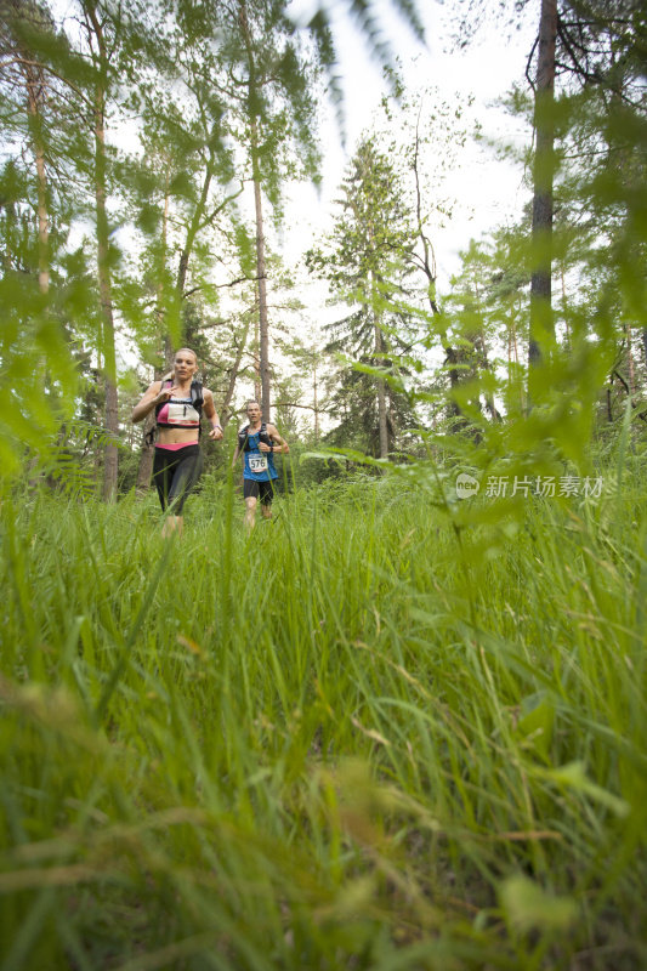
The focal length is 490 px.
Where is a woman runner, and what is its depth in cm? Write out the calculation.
Position in the image: (179, 435)
Opposite edges: (171, 532), (181, 347)
Size in pixels = sqrt((181 - 171)^2 + (532 - 347)^2) = 185 px
Physical size: about 150.0 cm
Depth = focal length * physical size / size in pixels = 490 * 150.0 / 185 = 397.3 cm
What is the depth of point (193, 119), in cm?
160.0
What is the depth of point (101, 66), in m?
1.505
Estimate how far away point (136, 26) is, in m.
1.498
